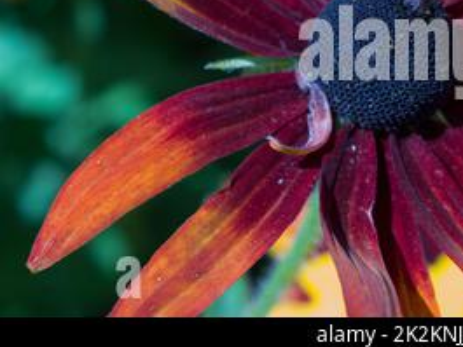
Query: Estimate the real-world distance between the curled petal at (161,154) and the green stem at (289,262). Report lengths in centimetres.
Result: 3.0 centimetres
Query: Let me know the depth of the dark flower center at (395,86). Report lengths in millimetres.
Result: 279 millimetres
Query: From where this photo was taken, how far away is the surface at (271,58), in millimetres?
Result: 284 millimetres
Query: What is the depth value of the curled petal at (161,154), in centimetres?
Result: 27.0 centimetres
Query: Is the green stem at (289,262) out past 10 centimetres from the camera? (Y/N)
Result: Y
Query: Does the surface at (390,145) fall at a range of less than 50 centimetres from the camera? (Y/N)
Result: Y
